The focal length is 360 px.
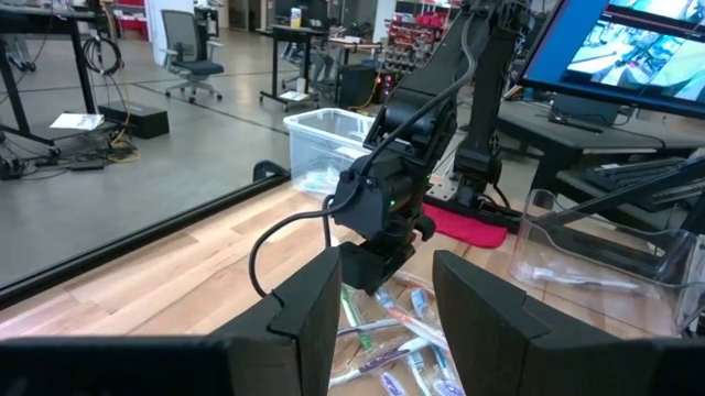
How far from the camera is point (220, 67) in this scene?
13.581 ft

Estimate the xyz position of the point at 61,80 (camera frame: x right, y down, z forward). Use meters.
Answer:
(-3.347, -1.371, 4.011)

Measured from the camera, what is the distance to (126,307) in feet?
1.403

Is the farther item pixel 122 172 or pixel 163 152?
pixel 163 152

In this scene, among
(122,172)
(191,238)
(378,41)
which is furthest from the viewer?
(378,41)

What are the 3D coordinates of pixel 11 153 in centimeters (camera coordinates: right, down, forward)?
(-233.2, -32.5, 239.6)

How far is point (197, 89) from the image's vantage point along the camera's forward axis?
14.716 feet

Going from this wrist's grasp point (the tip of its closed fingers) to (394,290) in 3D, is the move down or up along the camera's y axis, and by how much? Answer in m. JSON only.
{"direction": "down", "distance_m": 0.109}

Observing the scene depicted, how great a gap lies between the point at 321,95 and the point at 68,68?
10.625 feet

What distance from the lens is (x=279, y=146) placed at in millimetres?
3231

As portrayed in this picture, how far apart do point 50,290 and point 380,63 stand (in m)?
4.983

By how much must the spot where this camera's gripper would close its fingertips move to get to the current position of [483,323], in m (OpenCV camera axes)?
(0.016, 0.006, -0.036)

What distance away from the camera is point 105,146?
107.32 inches

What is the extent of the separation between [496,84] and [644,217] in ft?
1.418

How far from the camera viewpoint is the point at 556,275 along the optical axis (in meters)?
0.579

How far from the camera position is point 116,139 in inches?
111.00

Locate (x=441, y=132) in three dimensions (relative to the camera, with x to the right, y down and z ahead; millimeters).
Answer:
(87, -70, 364)

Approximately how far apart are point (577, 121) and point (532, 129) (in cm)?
19.4

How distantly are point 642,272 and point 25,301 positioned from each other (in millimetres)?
902

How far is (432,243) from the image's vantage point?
63.5 centimetres

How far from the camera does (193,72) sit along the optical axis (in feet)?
12.826

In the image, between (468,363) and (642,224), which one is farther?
(642,224)

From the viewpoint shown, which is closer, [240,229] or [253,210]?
[240,229]

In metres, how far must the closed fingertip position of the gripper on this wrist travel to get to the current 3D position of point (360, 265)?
0.294

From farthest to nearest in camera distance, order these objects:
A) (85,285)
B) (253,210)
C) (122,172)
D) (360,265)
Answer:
(122,172) → (253,210) → (85,285) → (360,265)

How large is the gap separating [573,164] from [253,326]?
0.980 meters

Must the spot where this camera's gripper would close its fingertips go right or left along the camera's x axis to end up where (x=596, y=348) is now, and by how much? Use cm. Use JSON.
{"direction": "right", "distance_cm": 2.0}
